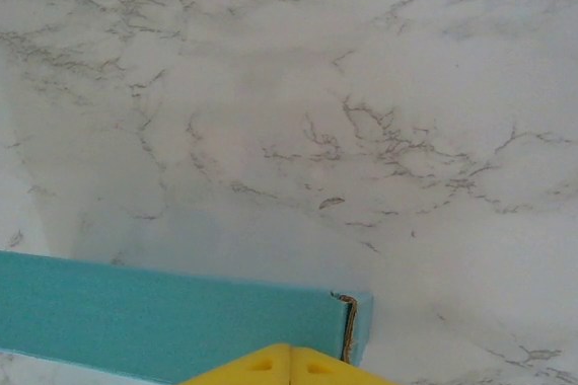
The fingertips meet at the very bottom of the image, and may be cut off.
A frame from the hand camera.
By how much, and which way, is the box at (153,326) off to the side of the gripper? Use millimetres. left: 44
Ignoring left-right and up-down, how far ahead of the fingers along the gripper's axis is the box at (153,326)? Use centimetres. 3.2
